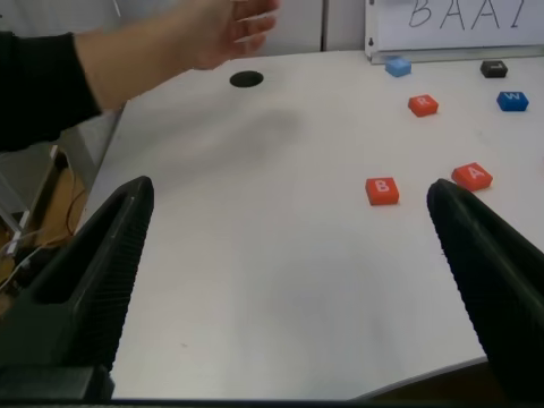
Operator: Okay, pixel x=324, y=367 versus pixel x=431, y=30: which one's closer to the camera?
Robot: Pixel x=324, y=367.
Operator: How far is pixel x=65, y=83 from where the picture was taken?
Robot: 34.7 cm.
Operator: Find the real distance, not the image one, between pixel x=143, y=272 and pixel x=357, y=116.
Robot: 36.6 cm.
